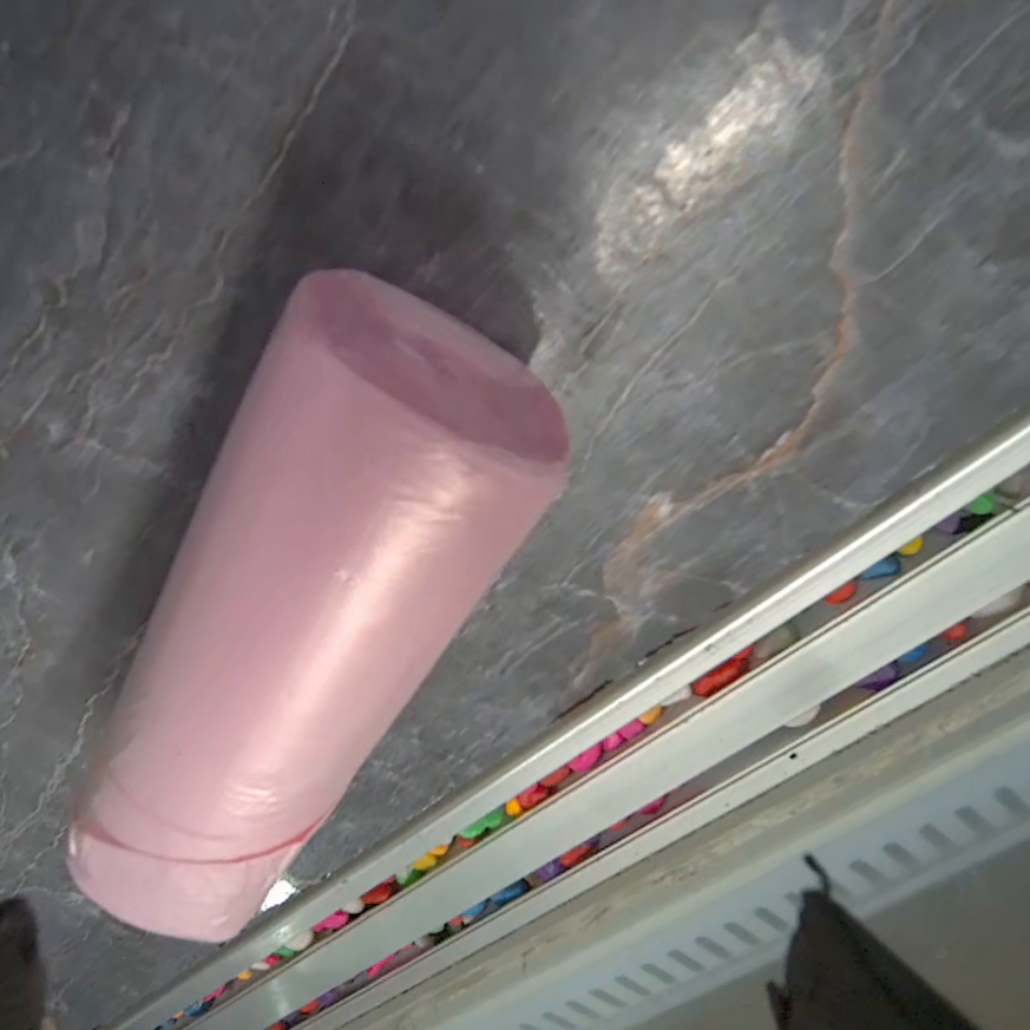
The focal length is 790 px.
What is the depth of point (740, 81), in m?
0.121
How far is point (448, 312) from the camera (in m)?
0.140
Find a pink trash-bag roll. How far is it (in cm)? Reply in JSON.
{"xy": [389, 472], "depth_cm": 11.1}
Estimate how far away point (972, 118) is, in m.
0.125
